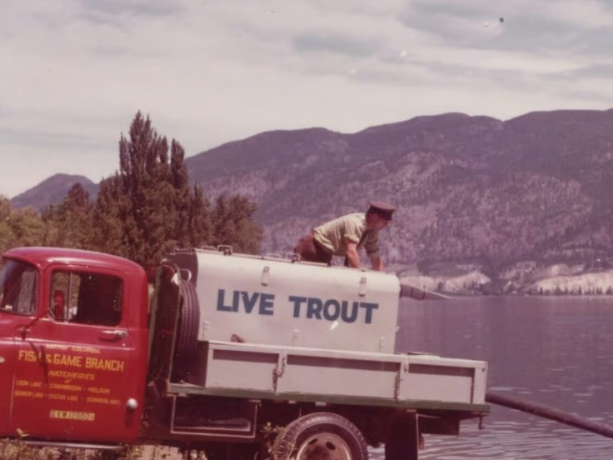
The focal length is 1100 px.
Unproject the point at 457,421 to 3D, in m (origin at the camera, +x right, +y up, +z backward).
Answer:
(1.81, -2.29, -13.04)

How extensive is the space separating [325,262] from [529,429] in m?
14.8

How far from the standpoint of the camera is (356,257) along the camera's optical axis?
13.0 m

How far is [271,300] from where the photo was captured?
12396mm

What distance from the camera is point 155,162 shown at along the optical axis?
2365 inches

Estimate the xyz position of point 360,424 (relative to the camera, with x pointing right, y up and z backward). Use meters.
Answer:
(0.63, -2.28, -12.81)

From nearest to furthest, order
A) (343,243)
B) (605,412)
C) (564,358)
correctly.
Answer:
(343,243) → (605,412) → (564,358)

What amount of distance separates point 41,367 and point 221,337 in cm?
208

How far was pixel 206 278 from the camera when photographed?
1214cm

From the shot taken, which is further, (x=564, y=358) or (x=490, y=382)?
(x=564, y=358)

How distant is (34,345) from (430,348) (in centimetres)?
6124

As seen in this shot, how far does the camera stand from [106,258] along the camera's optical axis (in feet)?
39.1

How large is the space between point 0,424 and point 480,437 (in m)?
15.9

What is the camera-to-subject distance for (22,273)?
1148cm

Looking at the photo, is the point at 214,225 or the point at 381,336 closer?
the point at 381,336

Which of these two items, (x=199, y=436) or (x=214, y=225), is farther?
(x=214, y=225)

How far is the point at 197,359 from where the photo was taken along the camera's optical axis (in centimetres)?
1190

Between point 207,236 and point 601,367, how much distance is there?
22234 millimetres

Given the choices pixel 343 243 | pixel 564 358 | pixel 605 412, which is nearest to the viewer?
pixel 343 243

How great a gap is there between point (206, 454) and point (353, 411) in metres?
2.35

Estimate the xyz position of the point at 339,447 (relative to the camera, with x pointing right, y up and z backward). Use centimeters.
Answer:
(37, -243, -1215)

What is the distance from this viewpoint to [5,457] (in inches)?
480

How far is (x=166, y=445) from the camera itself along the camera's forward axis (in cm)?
1199
